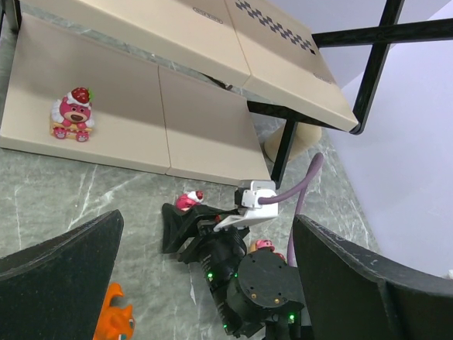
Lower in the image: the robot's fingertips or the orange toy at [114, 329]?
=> the orange toy at [114, 329]
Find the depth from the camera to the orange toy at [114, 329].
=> 30.1 centimeters
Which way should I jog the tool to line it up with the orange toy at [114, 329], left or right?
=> left
